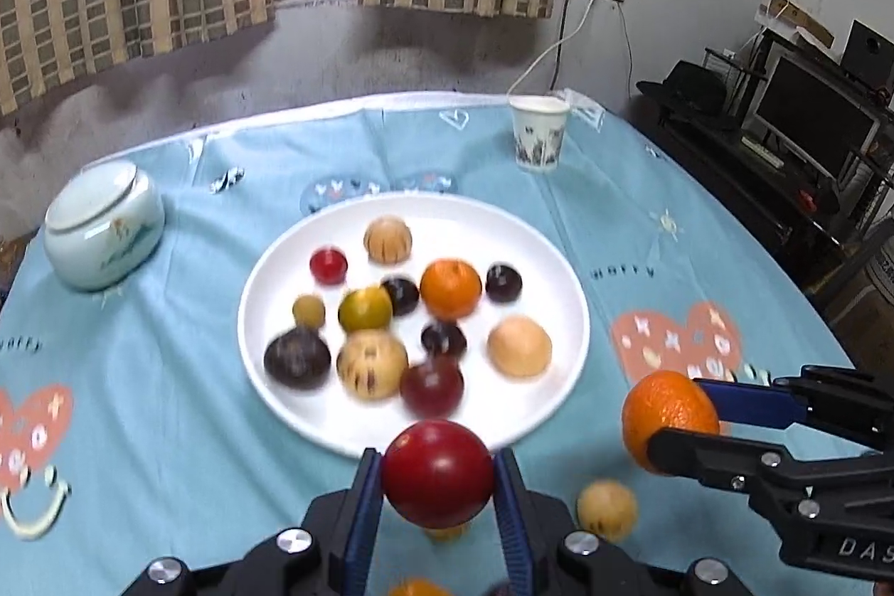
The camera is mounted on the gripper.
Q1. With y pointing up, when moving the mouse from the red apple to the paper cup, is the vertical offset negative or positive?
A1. Positive

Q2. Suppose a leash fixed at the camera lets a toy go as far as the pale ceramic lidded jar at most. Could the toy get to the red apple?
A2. Yes

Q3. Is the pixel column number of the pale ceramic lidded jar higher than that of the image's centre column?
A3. No

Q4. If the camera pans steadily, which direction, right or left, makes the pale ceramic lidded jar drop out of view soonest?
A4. Right

